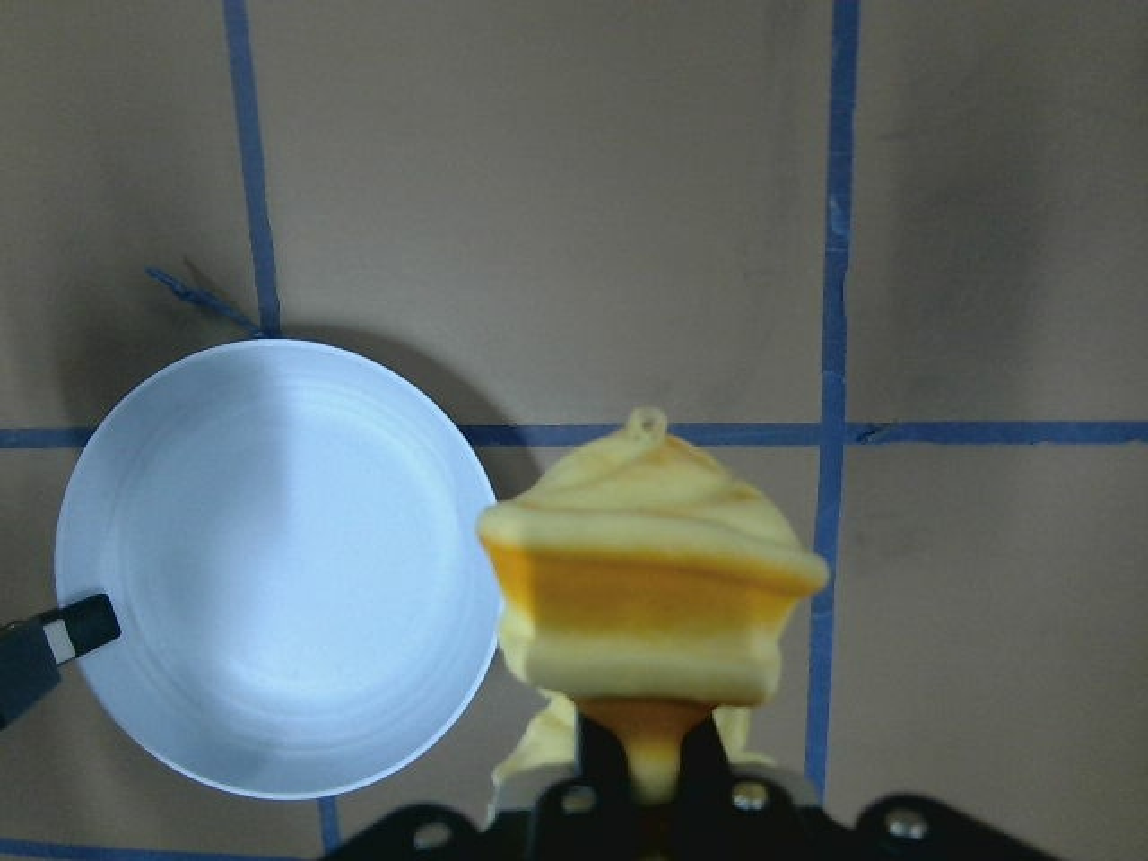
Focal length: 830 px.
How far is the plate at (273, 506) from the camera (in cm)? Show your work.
Actual span ≈ 21.3 cm
Edge pixels: (258, 341), (295, 798)
Apparent span = √((295 - 258)² + (798 - 341)²) = 458 px
Depth = focal length · actual span / apparent span = 830 · 21.3 / 458 = 38.6 cm
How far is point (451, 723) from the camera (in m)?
0.380
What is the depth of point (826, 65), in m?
0.322
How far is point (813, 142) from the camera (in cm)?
33.0
